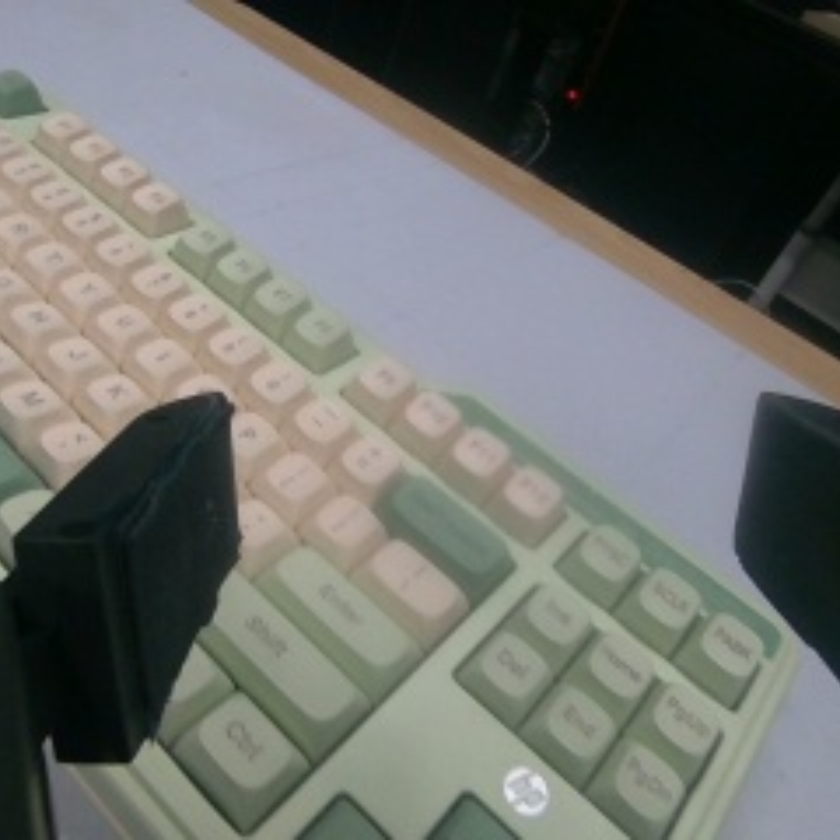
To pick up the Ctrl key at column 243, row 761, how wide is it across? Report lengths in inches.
Roughly 0.8 inches.

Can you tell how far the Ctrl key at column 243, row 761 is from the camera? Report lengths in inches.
That's 5.8 inches.

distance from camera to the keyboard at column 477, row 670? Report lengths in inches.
Maybe 6.9 inches.

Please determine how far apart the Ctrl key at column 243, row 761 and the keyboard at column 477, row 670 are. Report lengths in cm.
Somewhere around 5.7 centimetres.

